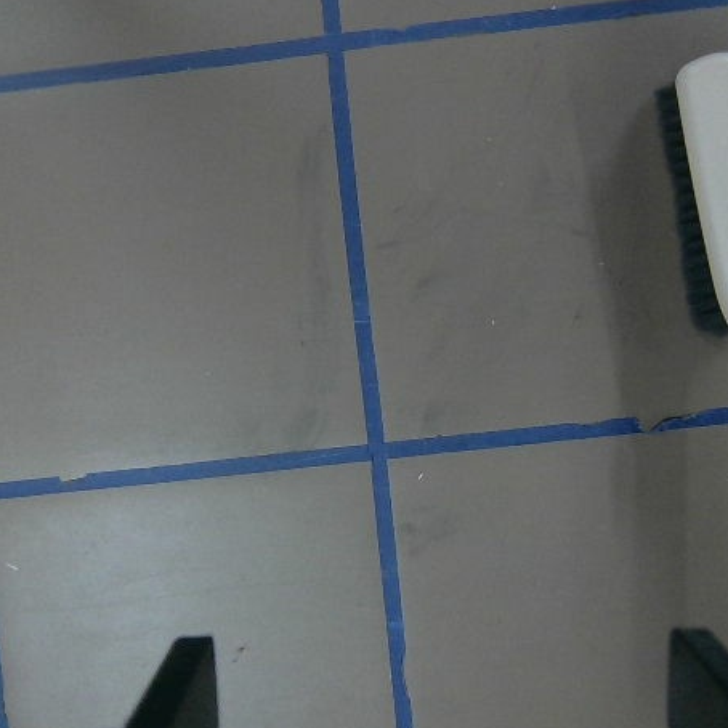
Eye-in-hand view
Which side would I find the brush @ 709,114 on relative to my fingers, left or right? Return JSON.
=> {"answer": "right"}
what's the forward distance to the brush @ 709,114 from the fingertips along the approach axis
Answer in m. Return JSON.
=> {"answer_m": 0.233}
